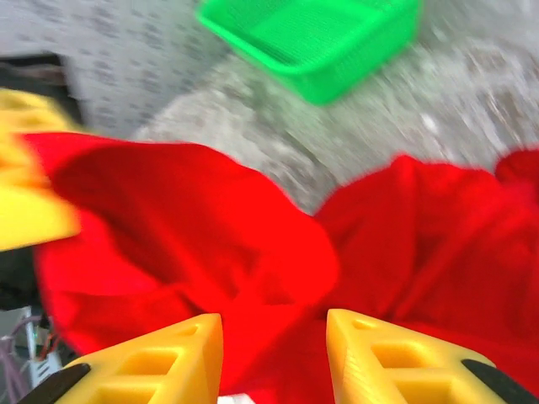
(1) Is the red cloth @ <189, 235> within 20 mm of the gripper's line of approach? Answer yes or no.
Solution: No.
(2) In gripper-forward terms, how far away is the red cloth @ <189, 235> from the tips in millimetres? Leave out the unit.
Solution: 52
